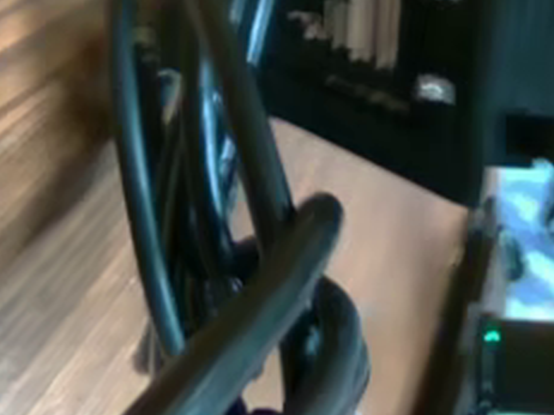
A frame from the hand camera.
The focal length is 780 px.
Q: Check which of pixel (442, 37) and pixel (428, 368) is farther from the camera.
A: Pixel (428, 368).
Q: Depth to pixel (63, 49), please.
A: 20.2 centimetres.
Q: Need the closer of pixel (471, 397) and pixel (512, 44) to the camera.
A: Pixel (512, 44).
